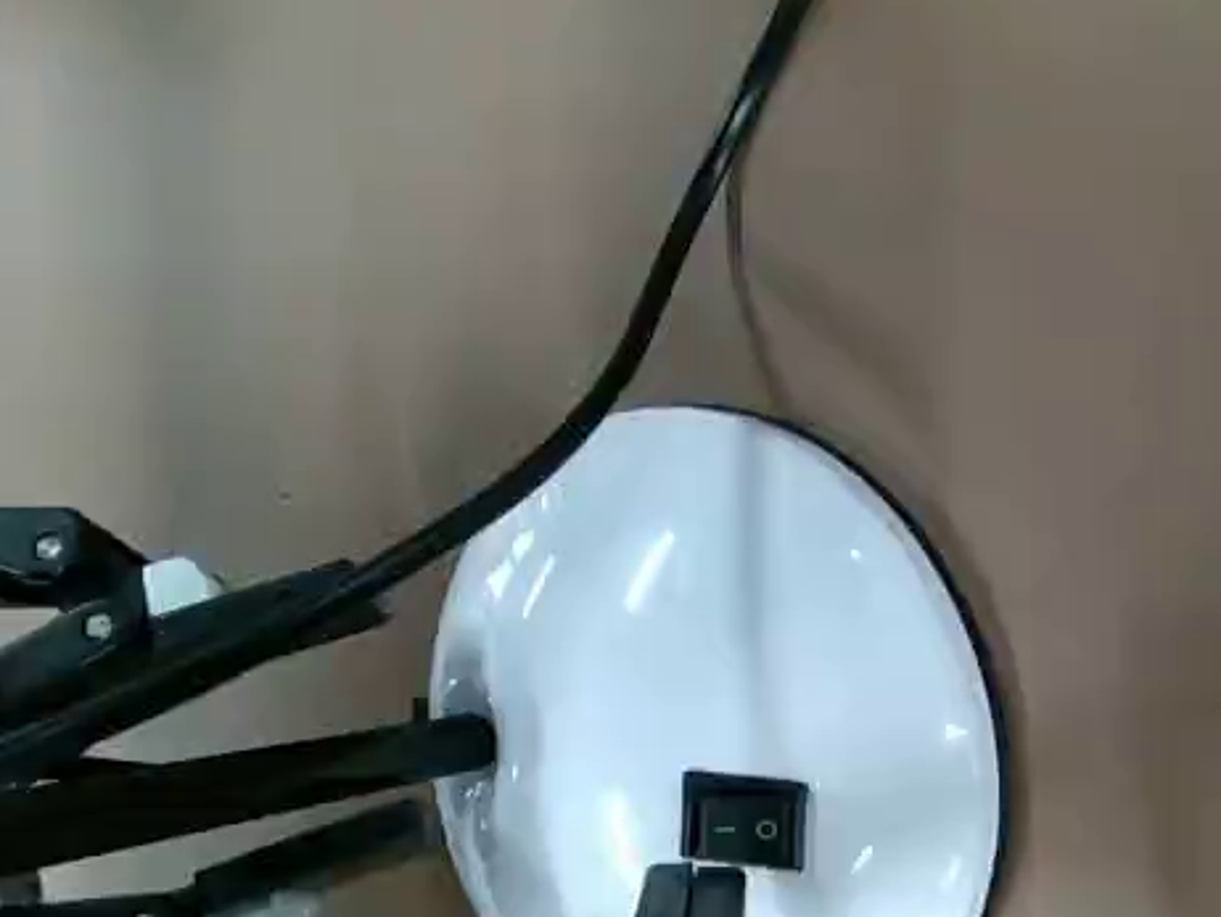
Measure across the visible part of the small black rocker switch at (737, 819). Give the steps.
Physical size ≈ 2.1 cm
Edge pixels: (683, 815), (804, 826)
Apparent size = sqrt((804 - 683)^2 + (826 - 815)^2) = 121 px
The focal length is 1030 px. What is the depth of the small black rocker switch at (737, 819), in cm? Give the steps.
Distance = focal length * physical size / apparent size = 1030 * 2.1 / 121 = 17.9 cm
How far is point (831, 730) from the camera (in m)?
0.179
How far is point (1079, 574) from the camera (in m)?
0.163
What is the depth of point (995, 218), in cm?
16.9
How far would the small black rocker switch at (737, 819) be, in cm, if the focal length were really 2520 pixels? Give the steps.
Distance = focal length * physical size / apparent size = 2520 * 2.1 / 121 = 43.7 cm
